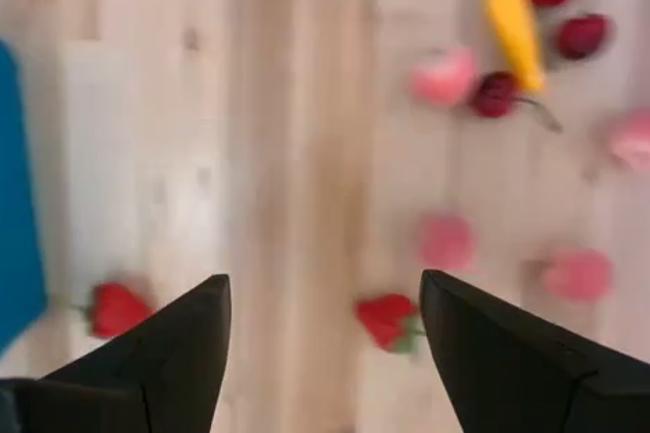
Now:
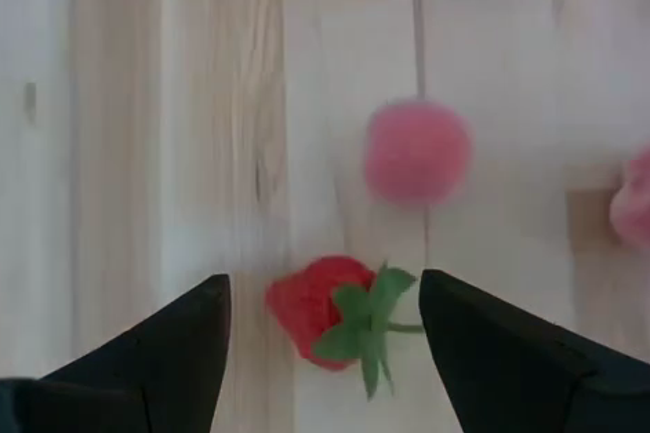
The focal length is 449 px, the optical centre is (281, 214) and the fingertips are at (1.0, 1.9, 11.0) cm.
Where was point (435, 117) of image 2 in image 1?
[454, 223]
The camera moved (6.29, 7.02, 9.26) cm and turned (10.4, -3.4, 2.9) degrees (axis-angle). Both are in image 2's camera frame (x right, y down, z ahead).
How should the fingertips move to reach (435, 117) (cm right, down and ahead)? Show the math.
In image 1: (454, 223)
Lens distortion: small
Without the rotation = (454, 223) rotated by (-10.4, 3.4, -2.9) degrees = (491, 297)
Disparity in y = 297 - 117 = 180 px
Pixels from centre = 297 - 214 = 83 px
Depth = (focal length × move down - pixels from centre × move ahead) / disparity = (449 × 7.02 - 83 × 9.26) / 180 = (3151.98 - 768.58) / 180 = 2383.4 / 180 = 13.2 cm
Right of the camera = (x - centre x) × depth / focal length = (435 - 281) × 13.2 / 449 = 4.5 cm
Down from the camera = (y - centre y) × depth / focal length = (117 - 214) × 13.2 / 449 = -2.9 cm
Offset = (right, down, depth) - fingertips = (4.5, -2.9, 13.2) - (1.0, 1.9, 11.0) = (3.5, -4.8, 2.2) cm
Between the fingers? no
